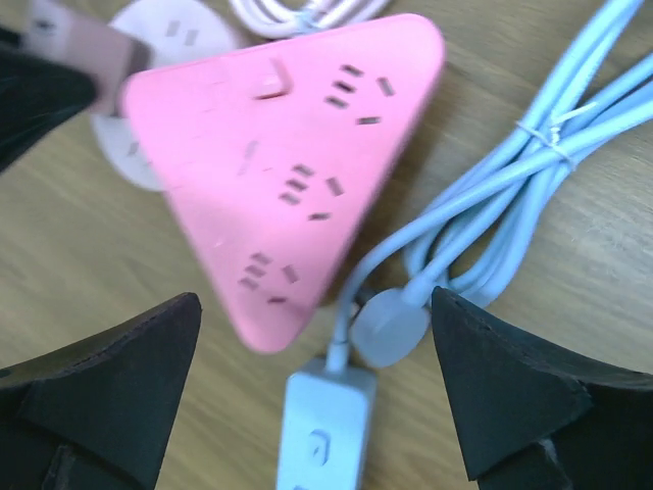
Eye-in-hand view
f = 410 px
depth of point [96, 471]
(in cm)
8.4
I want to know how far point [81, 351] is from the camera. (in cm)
9.1
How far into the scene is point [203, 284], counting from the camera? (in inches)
10.0
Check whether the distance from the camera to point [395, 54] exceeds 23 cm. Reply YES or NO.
NO.
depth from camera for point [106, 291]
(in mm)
283
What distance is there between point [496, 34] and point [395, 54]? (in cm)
6.7
